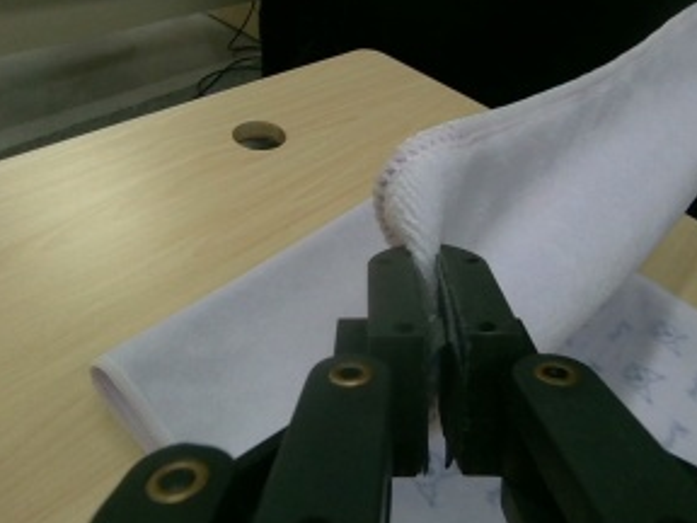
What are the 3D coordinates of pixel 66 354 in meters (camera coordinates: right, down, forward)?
(-0.163, 0.054, 0.311)

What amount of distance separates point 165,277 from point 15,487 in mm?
146

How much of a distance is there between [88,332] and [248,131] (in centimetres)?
24.9

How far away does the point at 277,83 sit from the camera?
56.8cm

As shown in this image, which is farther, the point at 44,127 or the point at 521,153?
the point at 44,127

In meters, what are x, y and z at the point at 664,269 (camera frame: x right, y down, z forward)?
(0.268, 0.007, 0.432)

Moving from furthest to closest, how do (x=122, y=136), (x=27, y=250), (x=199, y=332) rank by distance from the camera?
(x=122, y=136) → (x=27, y=250) → (x=199, y=332)

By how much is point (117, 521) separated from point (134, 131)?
473mm

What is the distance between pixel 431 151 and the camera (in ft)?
0.427

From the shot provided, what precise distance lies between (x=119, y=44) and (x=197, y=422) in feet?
6.448

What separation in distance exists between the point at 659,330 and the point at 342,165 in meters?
0.290

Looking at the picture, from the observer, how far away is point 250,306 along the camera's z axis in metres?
0.343

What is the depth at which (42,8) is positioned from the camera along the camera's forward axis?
1321mm

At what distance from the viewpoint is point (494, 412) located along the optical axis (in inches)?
3.00

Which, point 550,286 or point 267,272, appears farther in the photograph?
point 267,272

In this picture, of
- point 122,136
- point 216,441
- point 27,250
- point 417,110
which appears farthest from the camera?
point 417,110

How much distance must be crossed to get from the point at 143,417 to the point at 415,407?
0.238 metres

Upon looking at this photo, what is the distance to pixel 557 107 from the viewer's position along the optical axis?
0.561 ft

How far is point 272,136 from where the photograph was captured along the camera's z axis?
498 millimetres

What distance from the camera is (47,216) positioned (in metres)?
0.386

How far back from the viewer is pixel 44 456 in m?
0.269

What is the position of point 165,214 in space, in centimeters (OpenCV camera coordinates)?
(-13.8, -3.6, 40.4)

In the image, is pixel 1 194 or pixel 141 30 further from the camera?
pixel 141 30
